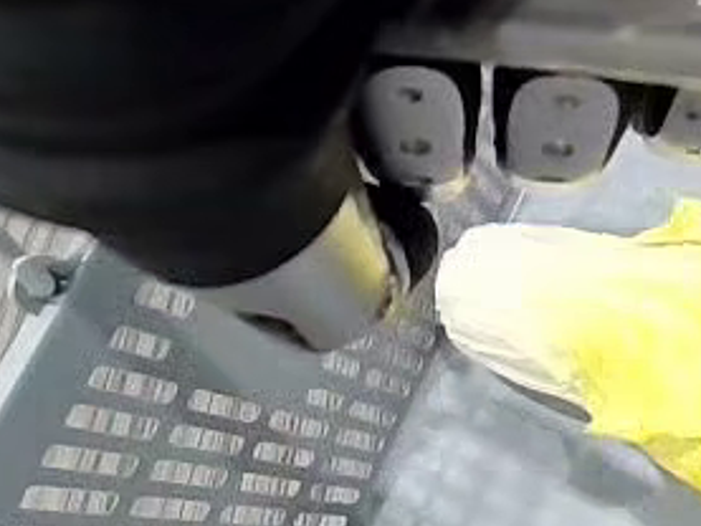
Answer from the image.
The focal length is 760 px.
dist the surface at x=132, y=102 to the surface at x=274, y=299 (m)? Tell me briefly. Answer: Close to 0.039 m.
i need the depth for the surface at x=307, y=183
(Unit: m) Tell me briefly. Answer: Depth: 0.076 m.
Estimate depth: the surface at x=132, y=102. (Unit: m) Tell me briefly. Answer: Maybe 0.060 m.
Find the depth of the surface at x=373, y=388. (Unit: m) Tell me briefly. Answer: The depth is 0.357 m.
